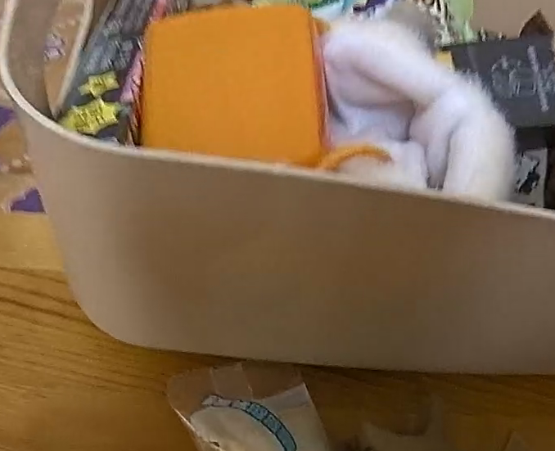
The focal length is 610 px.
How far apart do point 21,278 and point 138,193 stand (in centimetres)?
12.8

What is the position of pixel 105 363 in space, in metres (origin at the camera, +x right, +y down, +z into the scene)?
(-0.064, 0.051, 0.217)

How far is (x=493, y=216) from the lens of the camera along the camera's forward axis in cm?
13.4

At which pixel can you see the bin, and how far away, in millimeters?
(372, 286), 165 millimeters

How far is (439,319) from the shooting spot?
181 millimetres

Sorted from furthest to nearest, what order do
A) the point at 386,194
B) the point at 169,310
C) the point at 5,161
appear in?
the point at 5,161
the point at 169,310
the point at 386,194

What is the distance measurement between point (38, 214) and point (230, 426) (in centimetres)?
13.5

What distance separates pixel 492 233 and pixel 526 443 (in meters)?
0.12

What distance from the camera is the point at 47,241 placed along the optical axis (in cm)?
24.8

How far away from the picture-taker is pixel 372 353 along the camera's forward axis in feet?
0.67

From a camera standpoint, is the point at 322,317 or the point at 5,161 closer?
the point at 322,317

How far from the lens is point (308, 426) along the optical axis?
19.4 cm

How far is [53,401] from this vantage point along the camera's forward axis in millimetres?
205

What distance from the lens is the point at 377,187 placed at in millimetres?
128

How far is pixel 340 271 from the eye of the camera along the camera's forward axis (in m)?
0.16

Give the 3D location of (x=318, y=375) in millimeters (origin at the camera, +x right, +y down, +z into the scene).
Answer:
(16, 56, 225)

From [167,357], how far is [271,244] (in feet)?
0.31

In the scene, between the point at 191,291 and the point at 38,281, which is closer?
the point at 191,291
